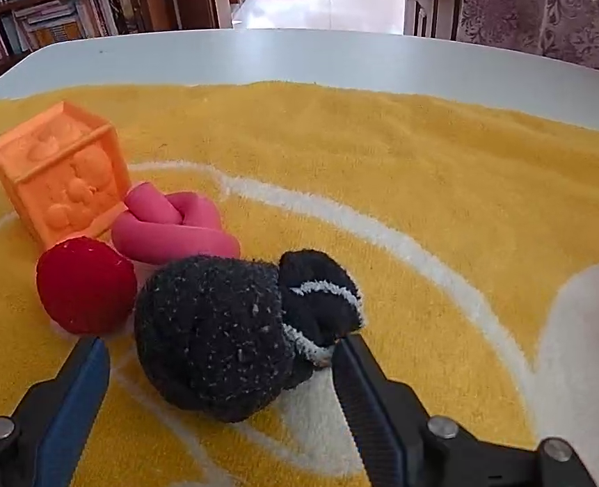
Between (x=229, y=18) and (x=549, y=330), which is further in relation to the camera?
(x=229, y=18)

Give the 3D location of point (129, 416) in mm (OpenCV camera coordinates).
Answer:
(-58, 62, 133)

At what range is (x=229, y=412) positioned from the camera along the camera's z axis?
0.364 feet

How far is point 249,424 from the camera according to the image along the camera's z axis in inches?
5.25

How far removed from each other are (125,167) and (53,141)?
3.8 centimetres

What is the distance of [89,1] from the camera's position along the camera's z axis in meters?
1.20

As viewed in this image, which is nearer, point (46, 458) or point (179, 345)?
point (46, 458)

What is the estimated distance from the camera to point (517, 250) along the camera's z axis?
7.27 inches

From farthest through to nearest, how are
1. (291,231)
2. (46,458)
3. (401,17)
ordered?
(401,17) → (291,231) → (46,458)

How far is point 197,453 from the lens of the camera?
0.410ft

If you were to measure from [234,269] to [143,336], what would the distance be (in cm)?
3.2

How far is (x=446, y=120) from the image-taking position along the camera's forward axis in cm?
25.9

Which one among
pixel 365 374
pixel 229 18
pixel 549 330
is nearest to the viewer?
pixel 365 374

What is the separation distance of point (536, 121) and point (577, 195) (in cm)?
7.8

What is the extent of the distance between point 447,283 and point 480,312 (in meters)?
0.02

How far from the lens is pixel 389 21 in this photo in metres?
2.27

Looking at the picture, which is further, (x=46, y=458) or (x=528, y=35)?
(x=528, y=35)

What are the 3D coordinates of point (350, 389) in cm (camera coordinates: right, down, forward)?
(1.4, 3.6, 10.1)

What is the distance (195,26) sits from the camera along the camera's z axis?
4.737 feet

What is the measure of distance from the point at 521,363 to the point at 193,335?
0.12 metres

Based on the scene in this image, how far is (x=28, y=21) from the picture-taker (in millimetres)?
1229

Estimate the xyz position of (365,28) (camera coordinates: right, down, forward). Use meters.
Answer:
(0.419, -1.207, 2.194)

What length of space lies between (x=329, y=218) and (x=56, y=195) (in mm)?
127
